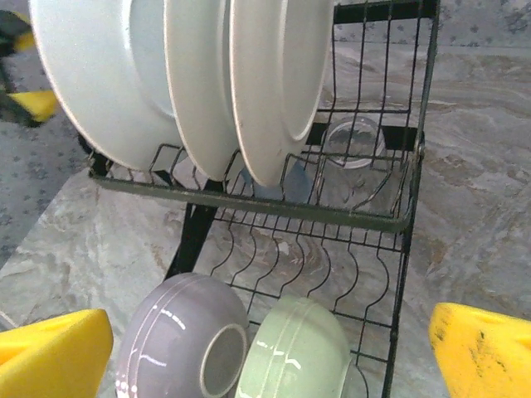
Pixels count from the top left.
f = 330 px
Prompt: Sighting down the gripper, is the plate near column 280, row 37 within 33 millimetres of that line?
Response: Nope

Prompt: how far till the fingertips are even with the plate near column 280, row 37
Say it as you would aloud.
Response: One hundred six millimetres

